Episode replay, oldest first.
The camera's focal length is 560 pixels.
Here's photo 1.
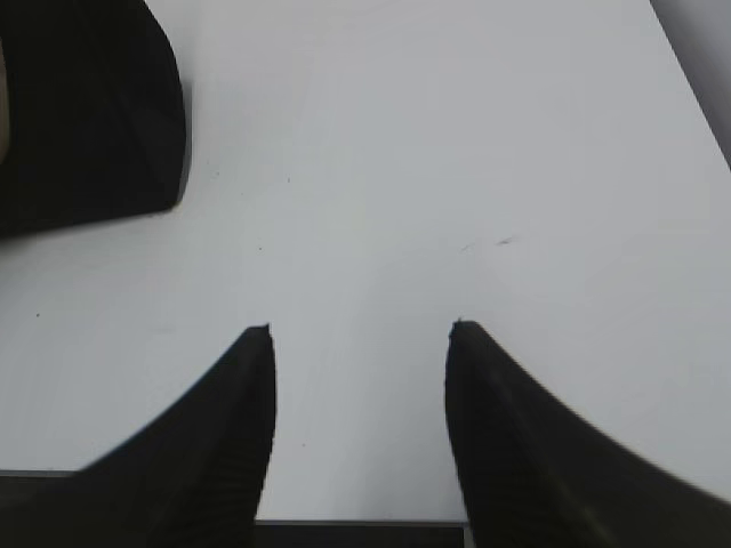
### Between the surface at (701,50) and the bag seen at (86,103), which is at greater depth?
the surface at (701,50)

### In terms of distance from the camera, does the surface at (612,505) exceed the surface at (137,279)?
nope

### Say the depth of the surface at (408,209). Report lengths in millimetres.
about 402 mm

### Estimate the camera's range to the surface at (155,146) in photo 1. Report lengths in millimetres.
about 406 mm

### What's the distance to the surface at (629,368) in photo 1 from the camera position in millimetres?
about 333 mm

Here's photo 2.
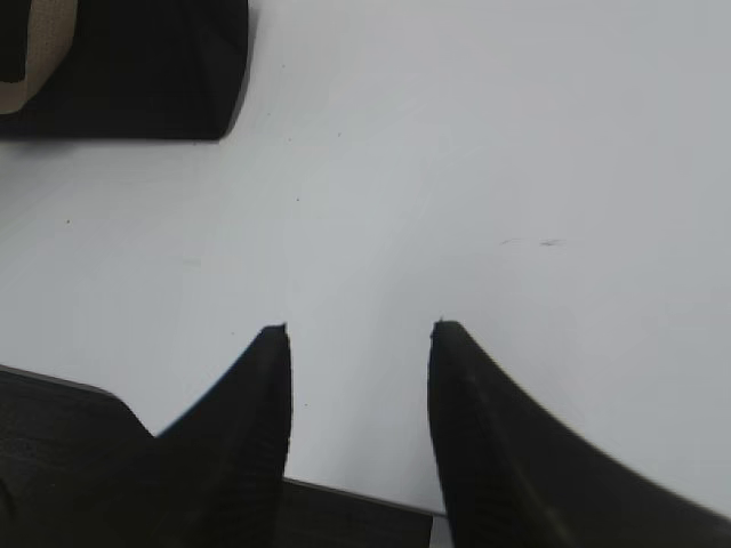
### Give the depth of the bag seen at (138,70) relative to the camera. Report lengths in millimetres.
about 368 mm

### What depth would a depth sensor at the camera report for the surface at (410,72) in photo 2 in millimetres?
about 438 mm

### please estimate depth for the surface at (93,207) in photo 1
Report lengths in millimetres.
about 403 mm

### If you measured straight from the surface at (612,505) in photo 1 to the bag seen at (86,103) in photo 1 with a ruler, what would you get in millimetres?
about 385 mm

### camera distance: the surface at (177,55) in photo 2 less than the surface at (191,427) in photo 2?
nope

